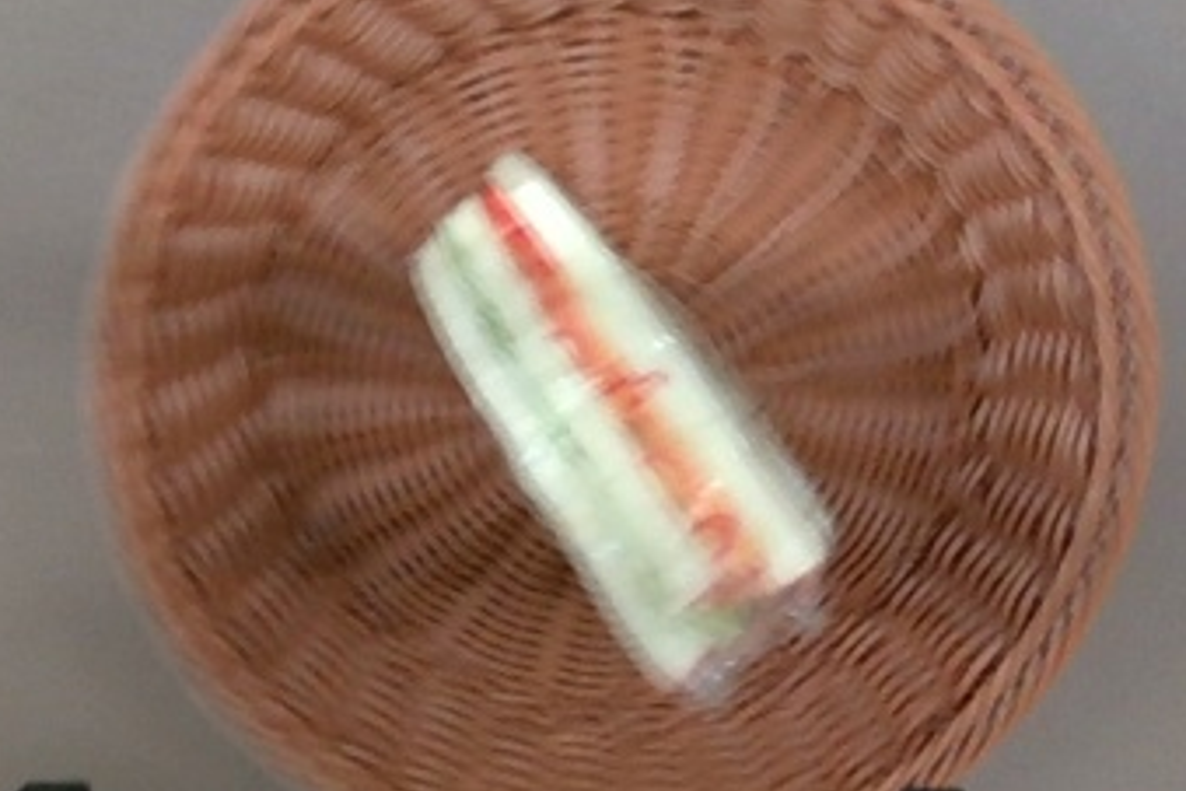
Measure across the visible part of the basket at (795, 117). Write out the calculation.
Physical size ≈ 28.9 cm
Edge pixels: (96, 374), (1156, 374)
Size in pixels = 1156 - 96 = 1060 px
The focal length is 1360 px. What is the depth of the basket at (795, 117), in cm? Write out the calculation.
Depth = focal length × physical size / size in pixels = 1360 × 28.9 / 1060 = 37.1 cm
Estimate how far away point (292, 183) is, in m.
0.395
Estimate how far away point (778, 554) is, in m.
0.309
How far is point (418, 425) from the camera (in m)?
0.421
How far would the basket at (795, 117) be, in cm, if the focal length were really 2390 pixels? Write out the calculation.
Depth = focal length × physical size / size in pixels = 2390 × 28.9 / 1060 = 65.2 cm
